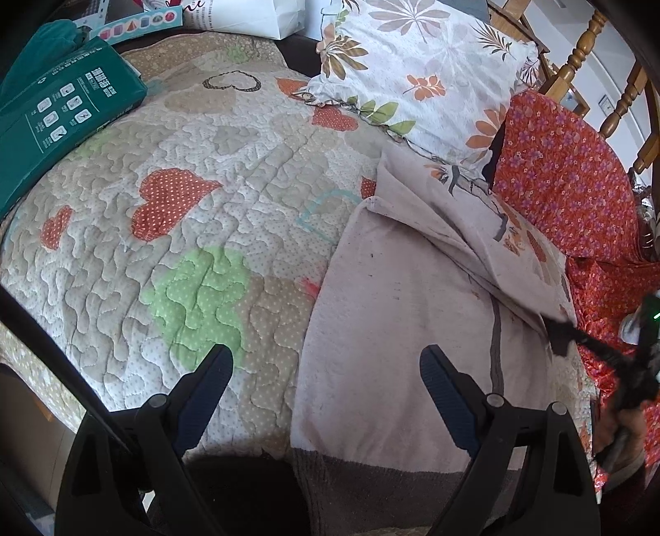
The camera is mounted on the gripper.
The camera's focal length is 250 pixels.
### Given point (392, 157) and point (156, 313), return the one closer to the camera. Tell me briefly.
Point (156, 313), it seems.

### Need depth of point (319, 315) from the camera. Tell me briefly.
0.196 metres.

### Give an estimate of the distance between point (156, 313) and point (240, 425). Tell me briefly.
Around 0.098 metres, point to point.

